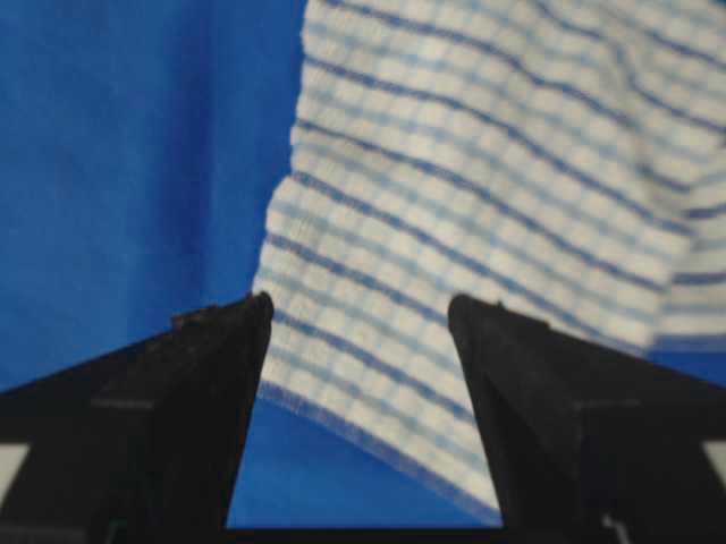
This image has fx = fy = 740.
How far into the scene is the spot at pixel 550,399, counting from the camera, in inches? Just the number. 3.8
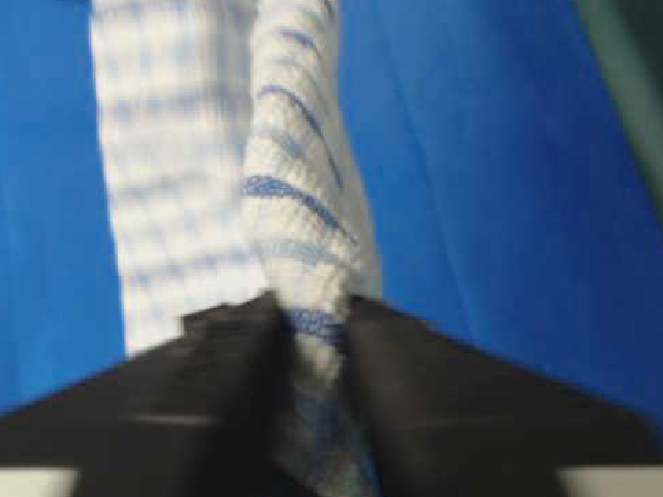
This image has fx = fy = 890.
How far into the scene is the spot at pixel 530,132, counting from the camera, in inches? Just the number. 25.3
